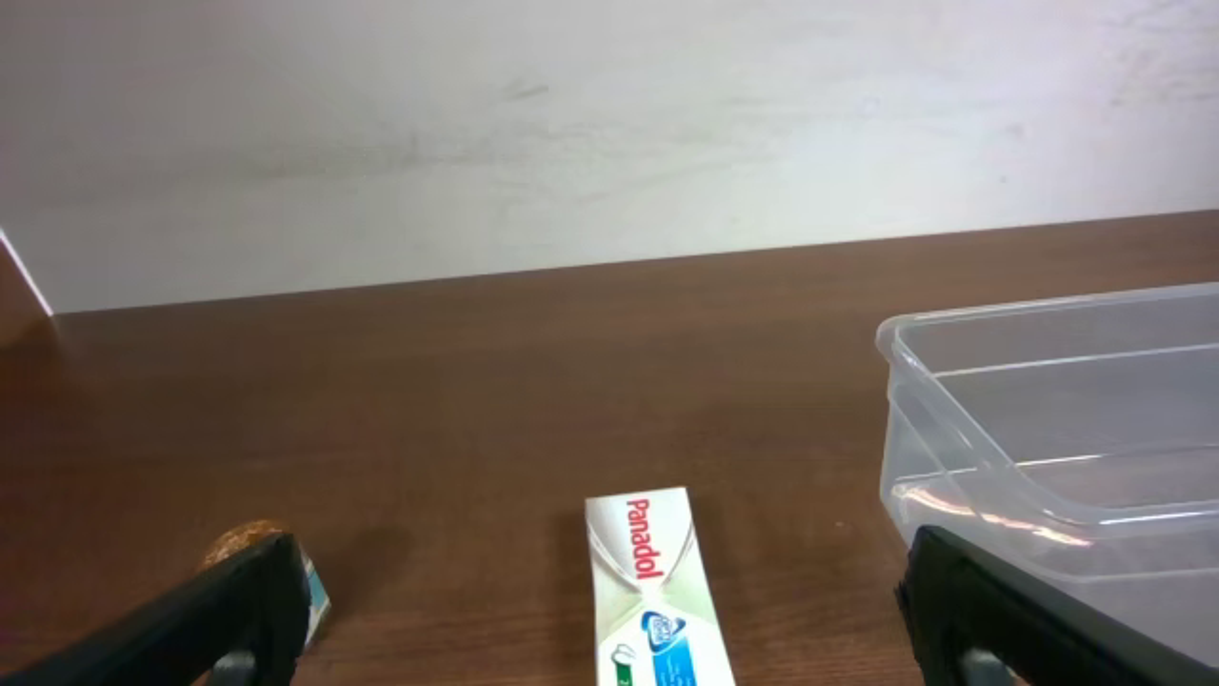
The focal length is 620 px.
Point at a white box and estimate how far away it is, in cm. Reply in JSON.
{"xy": [658, 627], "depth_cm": 23.8}
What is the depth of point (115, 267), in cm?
58.7
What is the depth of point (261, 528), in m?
0.277
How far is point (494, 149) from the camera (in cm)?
55.7
